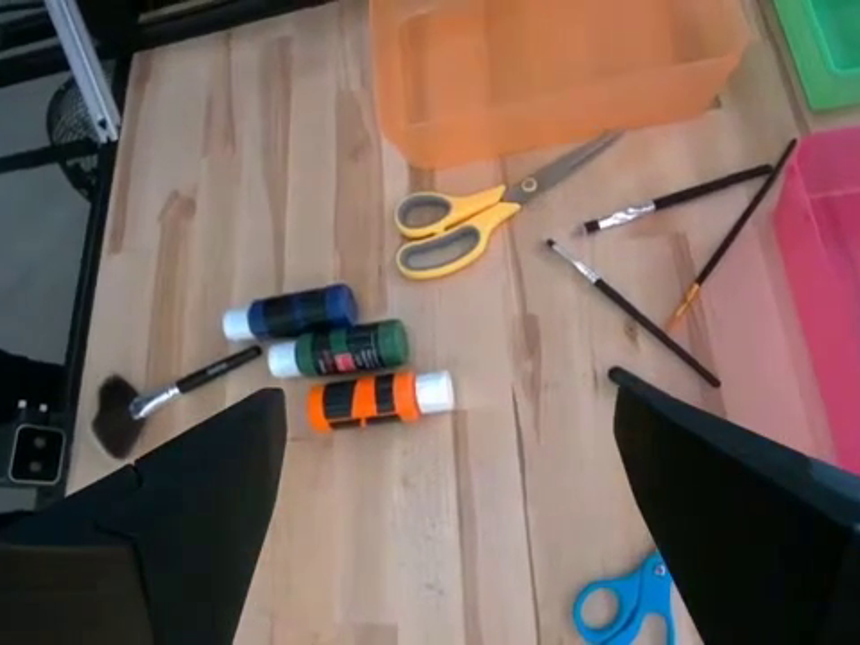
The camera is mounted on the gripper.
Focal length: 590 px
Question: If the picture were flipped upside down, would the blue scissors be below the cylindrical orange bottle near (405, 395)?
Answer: no

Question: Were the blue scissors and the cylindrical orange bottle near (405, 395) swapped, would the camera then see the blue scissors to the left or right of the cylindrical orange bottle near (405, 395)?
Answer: left

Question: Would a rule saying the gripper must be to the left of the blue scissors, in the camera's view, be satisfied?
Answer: yes

